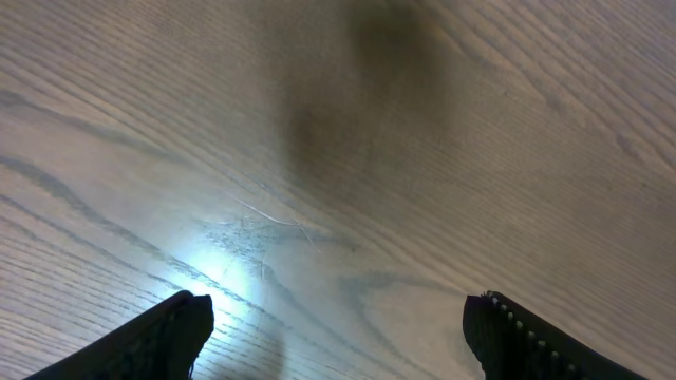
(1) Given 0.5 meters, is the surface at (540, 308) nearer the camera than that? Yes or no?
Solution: yes
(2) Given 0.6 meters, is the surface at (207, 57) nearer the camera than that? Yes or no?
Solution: yes
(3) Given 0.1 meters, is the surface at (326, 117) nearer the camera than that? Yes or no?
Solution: no
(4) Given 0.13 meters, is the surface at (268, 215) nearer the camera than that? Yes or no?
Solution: no
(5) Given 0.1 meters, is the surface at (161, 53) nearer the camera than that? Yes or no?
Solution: no
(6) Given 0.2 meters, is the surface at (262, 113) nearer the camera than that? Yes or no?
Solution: no
